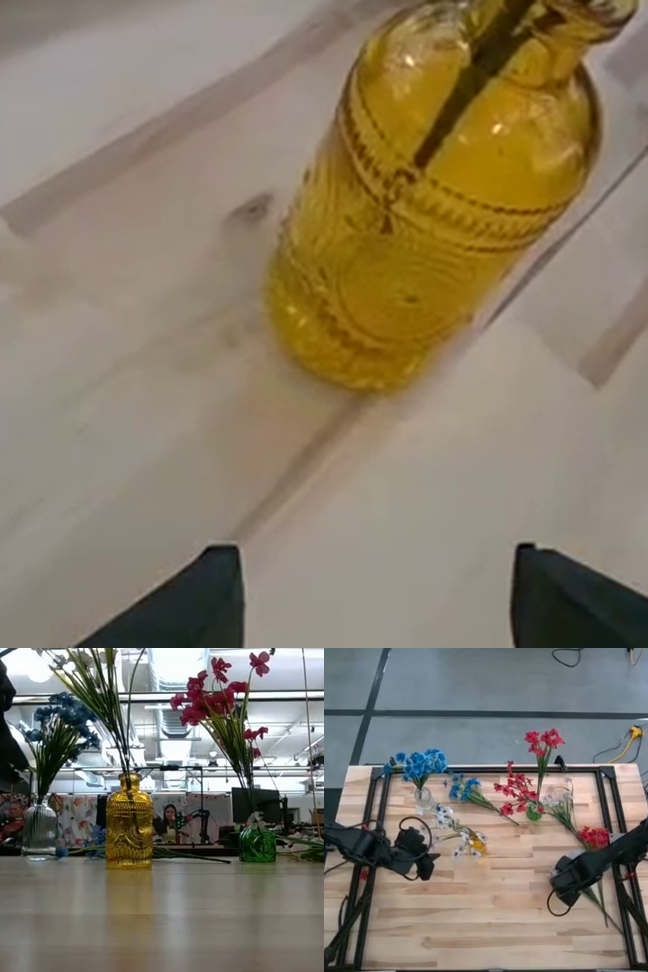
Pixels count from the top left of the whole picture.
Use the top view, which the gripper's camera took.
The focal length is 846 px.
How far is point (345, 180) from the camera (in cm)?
21.1
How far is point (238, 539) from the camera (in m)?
0.232
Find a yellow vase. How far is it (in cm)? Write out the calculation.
Position in the image: (430, 177)
Endpoints: (338, 99), (571, 205)
Apparent size = √((571 - 338)² + (205 - 99)²) = 256 px
Real size ≈ 6.2 cm
Distance from the camera = focal length × real size / apparent size = 846 × 6.2 / 256 = 20.5 cm
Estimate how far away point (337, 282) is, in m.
0.231
